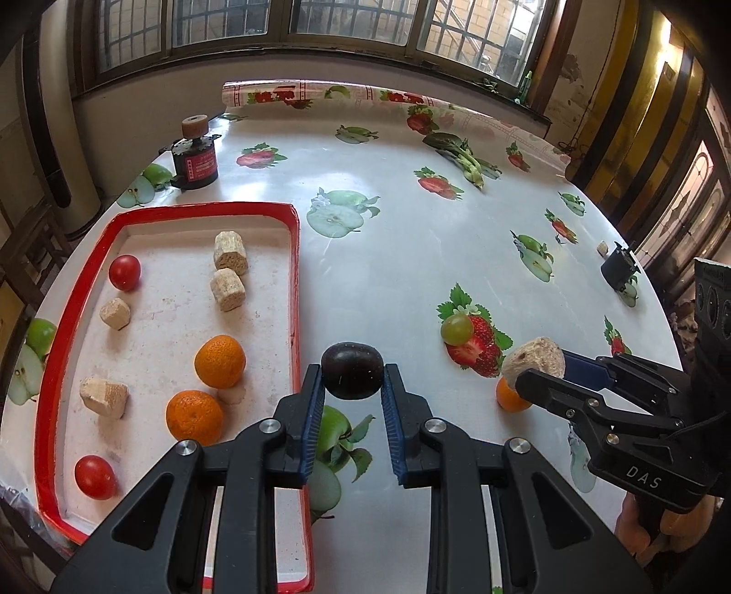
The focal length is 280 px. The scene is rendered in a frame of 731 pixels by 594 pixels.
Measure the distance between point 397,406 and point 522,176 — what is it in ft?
2.12

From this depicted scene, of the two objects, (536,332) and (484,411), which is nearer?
(484,411)

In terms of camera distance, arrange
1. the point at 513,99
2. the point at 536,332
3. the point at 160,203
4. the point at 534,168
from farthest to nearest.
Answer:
the point at 513,99 → the point at 534,168 → the point at 160,203 → the point at 536,332

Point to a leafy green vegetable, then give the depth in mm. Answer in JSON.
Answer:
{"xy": [462, 158], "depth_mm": 437}

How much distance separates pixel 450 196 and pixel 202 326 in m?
0.35

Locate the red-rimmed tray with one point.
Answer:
[292, 273]

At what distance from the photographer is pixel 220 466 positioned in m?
0.06

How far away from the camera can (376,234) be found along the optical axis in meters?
0.29

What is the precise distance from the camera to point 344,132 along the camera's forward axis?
461 millimetres

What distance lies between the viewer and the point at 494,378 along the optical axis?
20.9 centimetres

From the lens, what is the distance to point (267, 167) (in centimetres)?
34.7

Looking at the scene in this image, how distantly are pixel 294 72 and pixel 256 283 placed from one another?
1.25 meters

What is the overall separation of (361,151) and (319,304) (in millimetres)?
309

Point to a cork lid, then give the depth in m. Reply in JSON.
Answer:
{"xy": [195, 127], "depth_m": 0.246}

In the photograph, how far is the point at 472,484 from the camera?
0.05m

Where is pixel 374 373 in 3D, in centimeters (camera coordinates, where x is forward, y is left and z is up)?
(11.6, -1.0, -3.1)

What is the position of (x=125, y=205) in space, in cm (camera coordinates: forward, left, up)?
(24.7, 27.6, 11.5)

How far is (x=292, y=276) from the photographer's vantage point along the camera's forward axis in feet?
0.73

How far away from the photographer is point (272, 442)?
7.3 cm

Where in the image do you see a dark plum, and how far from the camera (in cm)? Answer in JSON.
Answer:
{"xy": [352, 371], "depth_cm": 11.4}

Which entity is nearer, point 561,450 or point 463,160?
point 561,450
